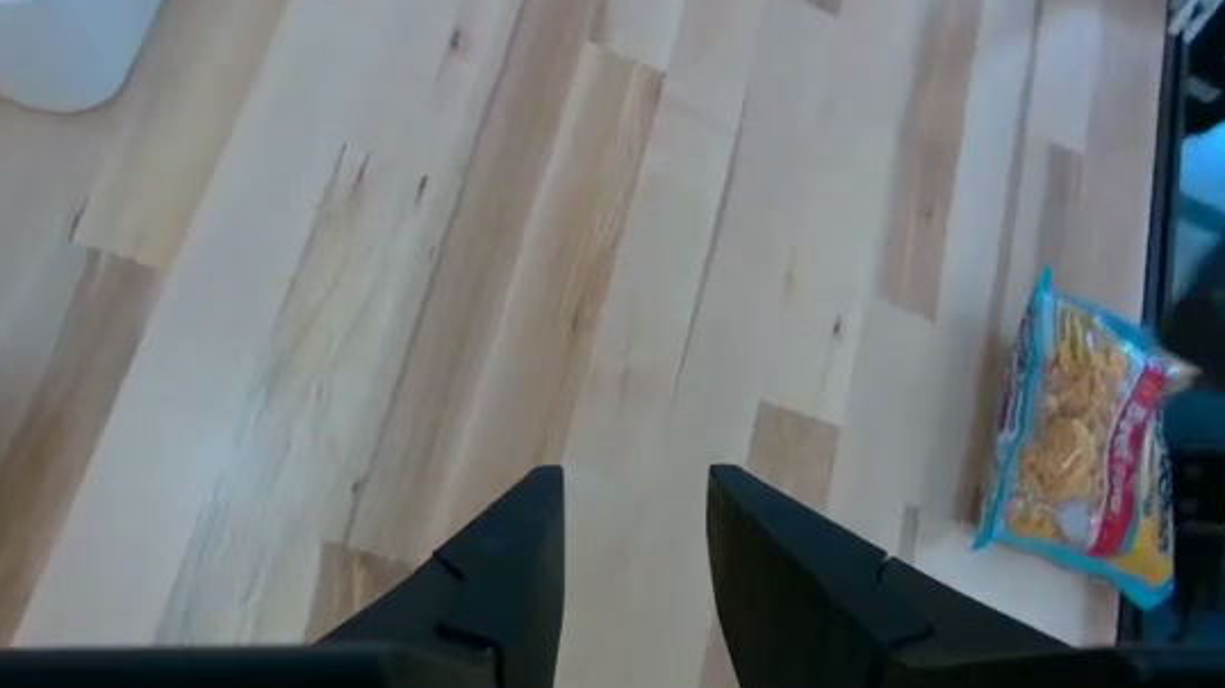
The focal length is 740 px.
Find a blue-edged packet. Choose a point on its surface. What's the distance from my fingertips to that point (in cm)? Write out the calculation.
Where the fingertips would meet: pixel (634, 500), depth ~ 11.0 cm
Blue-edged packet: pixel (1078, 479), depth ~ 34.7 cm
Forward = object depth - fingertip depth = 34.7 - 11.0 = 23.7 cm
Right of the fingertips ~ 23.4 cm
Down from the fingertips ~ 3.2 cm
Straight-line distance = sqrt(forward**2 + right**2 + down**2) = sqrt(23.7**2 + 23.4**2 + 3.2**2) = 33.5 cm
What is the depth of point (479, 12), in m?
0.350
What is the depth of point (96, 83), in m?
0.284
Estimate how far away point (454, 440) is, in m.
0.312
